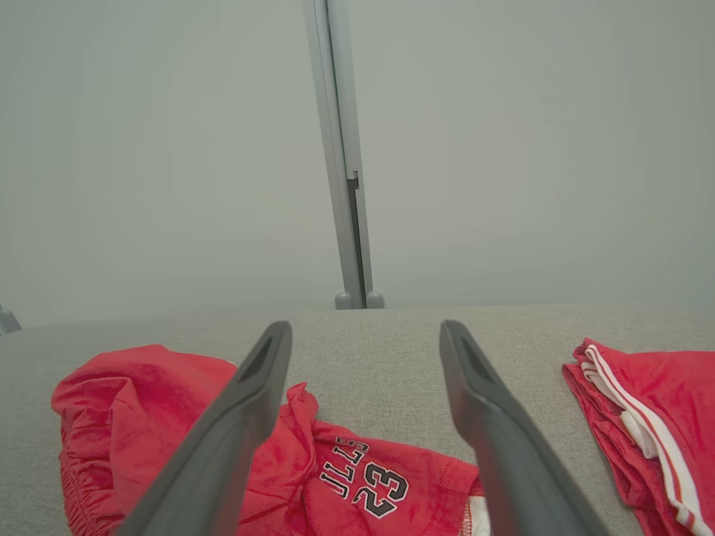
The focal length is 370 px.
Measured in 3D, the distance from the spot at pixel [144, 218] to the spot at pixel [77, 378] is sixty-six centimetres.
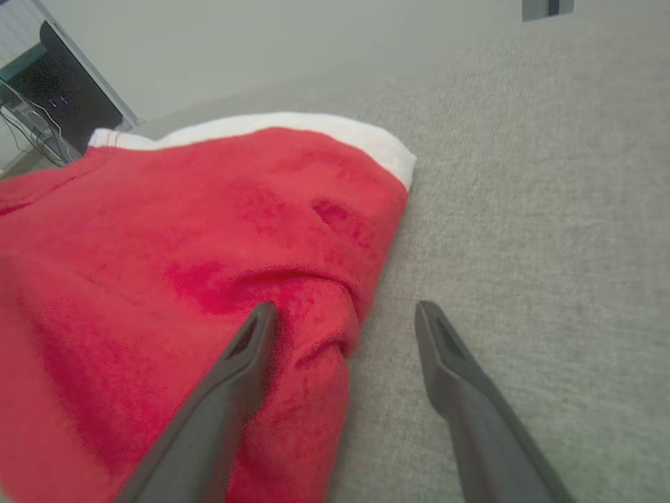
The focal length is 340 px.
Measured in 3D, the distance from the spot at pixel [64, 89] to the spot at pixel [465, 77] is two hundred eleven centimetres.
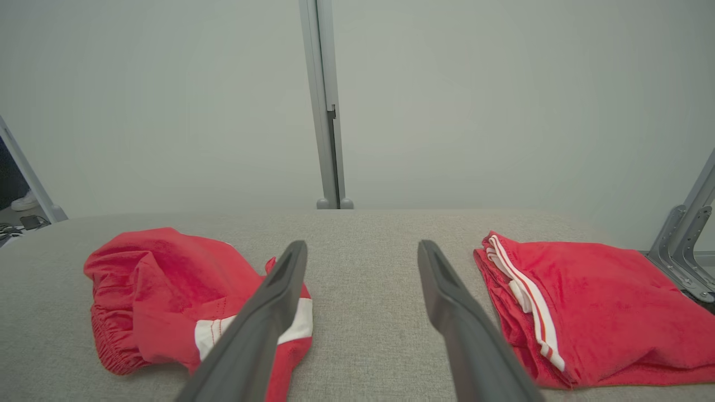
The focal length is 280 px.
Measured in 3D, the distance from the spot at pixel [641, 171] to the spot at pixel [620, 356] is eighty centimetres.
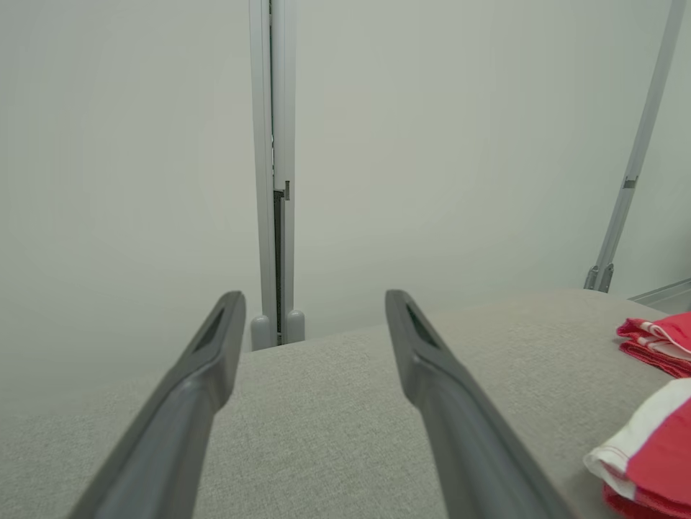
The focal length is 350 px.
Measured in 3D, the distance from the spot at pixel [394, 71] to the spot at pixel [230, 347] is seventy centimetres.
